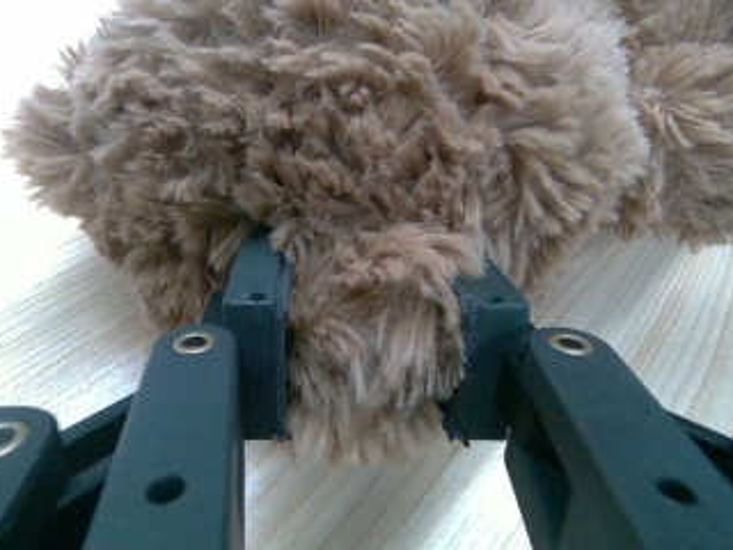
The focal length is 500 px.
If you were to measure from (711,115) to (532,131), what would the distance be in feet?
0.211

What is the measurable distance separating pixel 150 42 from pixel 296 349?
0.067 m

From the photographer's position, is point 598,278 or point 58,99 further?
point 598,278

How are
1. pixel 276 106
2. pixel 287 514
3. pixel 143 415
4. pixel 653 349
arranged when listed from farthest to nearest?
1. pixel 653 349
2. pixel 287 514
3. pixel 276 106
4. pixel 143 415

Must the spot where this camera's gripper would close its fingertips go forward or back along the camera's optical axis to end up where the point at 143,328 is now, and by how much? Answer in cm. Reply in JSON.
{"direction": "forward", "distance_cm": 4.5}

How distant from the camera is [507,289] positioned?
0.286 ft

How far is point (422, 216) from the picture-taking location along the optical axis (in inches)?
3.76

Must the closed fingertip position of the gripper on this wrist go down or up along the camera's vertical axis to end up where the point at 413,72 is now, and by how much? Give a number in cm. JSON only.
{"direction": "up", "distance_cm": 3.2}

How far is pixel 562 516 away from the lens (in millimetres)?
68

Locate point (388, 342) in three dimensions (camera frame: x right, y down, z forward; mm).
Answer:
(4, 12, 88)

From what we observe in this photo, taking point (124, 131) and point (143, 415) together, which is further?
point (124, 131)

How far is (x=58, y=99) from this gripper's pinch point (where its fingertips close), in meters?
0.078

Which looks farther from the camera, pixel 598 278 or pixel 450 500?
pixel 598 278

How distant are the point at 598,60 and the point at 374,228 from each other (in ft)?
0.193

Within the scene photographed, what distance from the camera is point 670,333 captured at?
196 millimetres

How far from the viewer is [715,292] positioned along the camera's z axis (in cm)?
21.3

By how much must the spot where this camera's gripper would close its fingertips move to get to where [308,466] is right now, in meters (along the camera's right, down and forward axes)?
(-0.012, 0.059, 0.033)

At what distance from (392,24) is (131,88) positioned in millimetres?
53

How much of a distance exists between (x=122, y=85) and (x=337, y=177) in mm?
48

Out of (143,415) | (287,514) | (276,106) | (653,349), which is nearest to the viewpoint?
(143,415)

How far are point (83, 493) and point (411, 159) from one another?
7.4 cm

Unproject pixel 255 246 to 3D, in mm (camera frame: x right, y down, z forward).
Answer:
(-22, -6, 96)

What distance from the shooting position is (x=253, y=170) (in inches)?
3.71

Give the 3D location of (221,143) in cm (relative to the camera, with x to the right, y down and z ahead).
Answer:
(-2.8, -2.6, 9.5)

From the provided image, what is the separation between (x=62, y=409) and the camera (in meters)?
0.134

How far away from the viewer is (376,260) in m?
0.090

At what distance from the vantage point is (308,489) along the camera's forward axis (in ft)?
0.452
